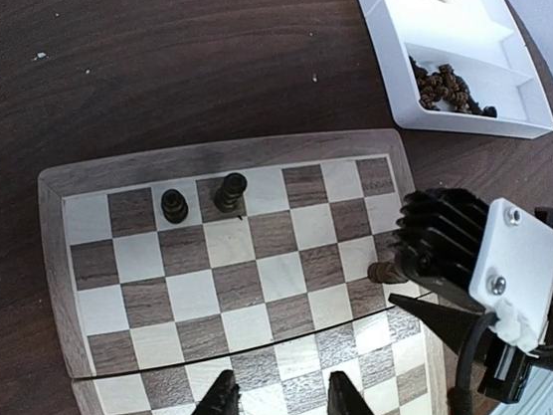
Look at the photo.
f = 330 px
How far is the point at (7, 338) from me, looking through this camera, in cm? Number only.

18.5

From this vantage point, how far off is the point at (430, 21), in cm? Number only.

34.8

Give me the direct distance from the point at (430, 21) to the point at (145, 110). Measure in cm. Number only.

35.2

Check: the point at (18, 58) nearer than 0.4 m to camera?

Yep

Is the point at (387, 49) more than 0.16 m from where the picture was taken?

Yep

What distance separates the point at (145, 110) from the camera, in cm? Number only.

24.5

